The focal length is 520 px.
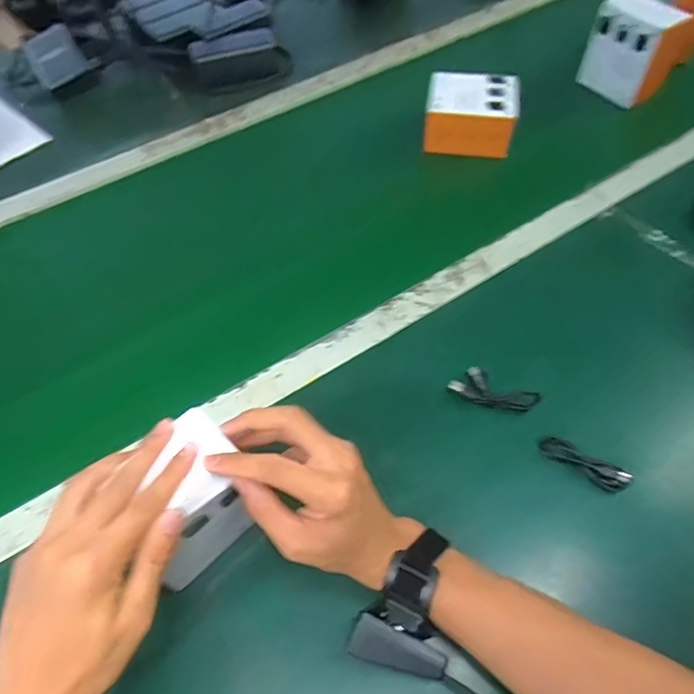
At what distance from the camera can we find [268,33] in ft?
2.757

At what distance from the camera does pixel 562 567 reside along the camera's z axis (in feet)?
1.535

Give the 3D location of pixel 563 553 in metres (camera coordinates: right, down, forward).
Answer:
(0.193, 0.184, 0.467)

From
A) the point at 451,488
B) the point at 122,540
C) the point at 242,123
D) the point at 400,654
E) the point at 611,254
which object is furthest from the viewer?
the point at 242,123

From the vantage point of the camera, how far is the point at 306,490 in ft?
1.121

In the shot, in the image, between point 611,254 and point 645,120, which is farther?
point 645,120

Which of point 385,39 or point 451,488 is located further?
point 385,39

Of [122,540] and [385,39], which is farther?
[385,39]

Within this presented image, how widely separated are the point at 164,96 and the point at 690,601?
0.925 m

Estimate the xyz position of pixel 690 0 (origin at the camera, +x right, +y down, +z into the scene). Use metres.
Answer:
(0.502, -0.506, 0.764)

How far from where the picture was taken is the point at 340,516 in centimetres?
34.0

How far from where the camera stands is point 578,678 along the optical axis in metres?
0.334

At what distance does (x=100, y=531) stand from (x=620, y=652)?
340 mm

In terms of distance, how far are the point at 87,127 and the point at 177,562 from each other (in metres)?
0.713

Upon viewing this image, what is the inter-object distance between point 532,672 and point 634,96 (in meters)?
0.776

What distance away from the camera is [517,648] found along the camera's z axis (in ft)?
1.146

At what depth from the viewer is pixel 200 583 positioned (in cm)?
43.0

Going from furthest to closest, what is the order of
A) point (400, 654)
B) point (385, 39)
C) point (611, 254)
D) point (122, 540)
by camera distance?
1. point (385, 39)
2. point (611, 254)
3. point (400, 654)
4. point (122, 540)

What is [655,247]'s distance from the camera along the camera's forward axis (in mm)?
600

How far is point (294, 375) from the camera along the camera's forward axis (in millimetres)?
541

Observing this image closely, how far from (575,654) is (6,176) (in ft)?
2.929

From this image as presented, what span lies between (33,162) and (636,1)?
0.925 m

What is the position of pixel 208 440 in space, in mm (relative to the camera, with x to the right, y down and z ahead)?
(-97, 66, 367)
